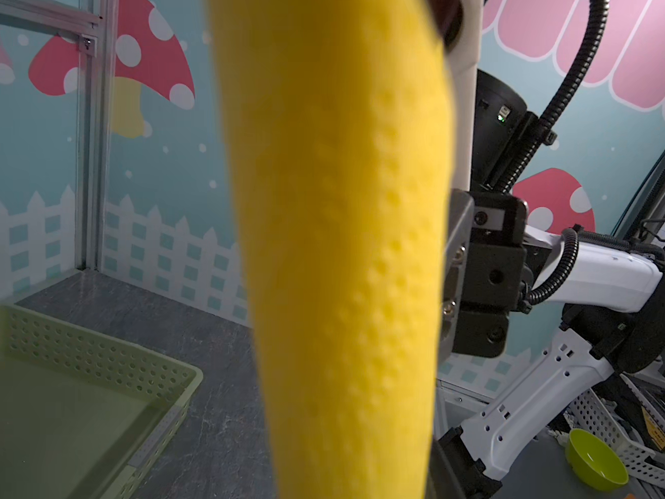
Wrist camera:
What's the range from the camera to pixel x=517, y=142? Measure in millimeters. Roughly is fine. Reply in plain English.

It's about 198 millimetres away.

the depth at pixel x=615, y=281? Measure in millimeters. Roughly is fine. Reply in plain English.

The camera is 298 millimetres from pixel x=615, y=281.

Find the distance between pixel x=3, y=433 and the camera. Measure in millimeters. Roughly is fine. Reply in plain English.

Approximately 455 millimetres.

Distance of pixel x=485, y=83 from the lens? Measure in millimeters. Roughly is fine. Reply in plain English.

The camera is 191 millimetres from pixel x=485, y=83.

